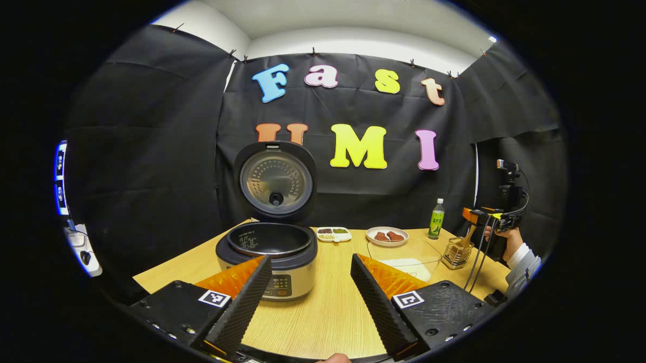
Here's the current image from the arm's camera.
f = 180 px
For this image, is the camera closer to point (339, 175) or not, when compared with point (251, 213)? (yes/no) No.
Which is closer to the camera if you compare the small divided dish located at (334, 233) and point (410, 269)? Between the small divided dish located at (334, 233) and point (410, 269), the lens is nearest to point (410, 269).
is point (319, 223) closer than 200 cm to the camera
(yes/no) Yes.
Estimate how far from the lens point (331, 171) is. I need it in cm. The range from the camera to point (331, 171) is 100.6 cm.
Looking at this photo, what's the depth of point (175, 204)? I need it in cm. Looking through the camera, point (175, 204) is about 65.9 cm away.
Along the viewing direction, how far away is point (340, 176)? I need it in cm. In this image, the depth of point (340, 176) is roughly 100.6 cm.
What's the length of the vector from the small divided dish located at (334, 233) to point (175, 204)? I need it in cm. The segment joining the small divided dish located at (334, 233) and point (175, 204) has a length of 86.0 cm.
